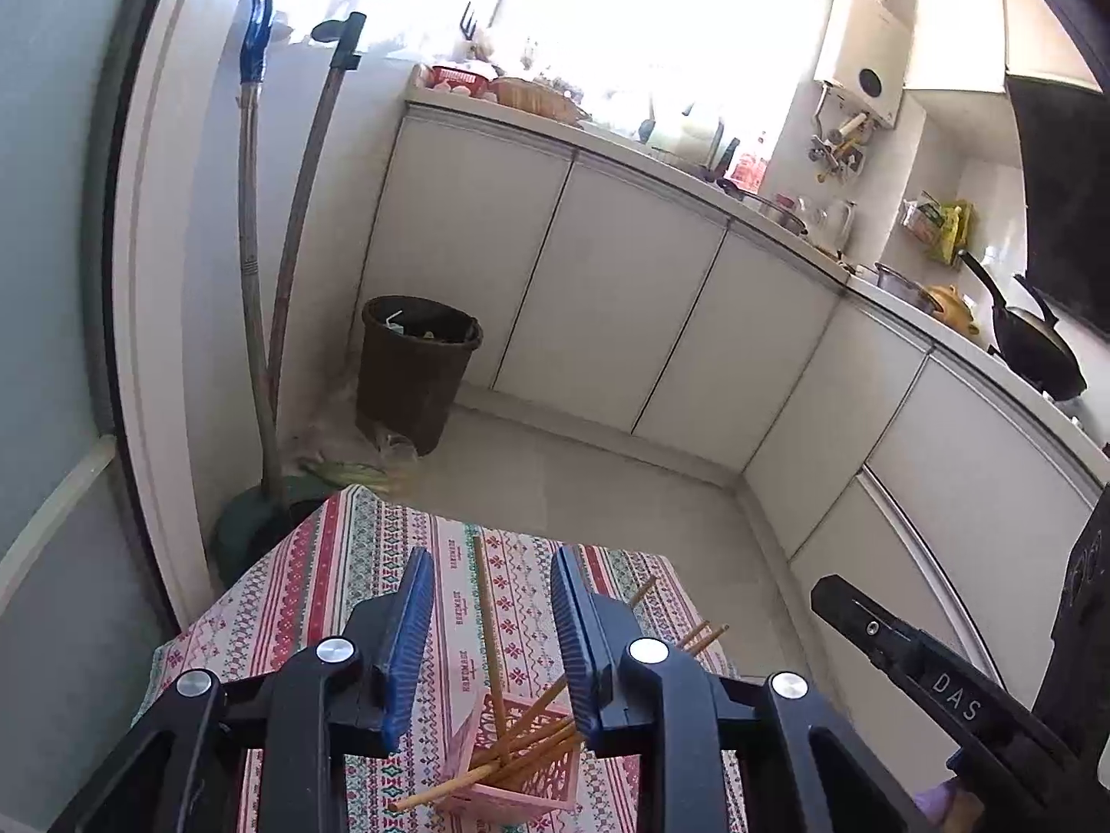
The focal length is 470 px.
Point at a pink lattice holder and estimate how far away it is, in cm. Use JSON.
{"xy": [553, 788], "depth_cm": 25.6}
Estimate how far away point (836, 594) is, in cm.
15.0
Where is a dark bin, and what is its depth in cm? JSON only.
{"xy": [412, 372], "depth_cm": 91.1}
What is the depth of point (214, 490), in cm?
61.8
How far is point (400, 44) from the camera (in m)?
0.66
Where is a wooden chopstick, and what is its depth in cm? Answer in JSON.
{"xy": [477, 542], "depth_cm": 53.0}
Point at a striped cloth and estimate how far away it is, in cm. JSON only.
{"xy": [297, 587], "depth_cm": 41.7}
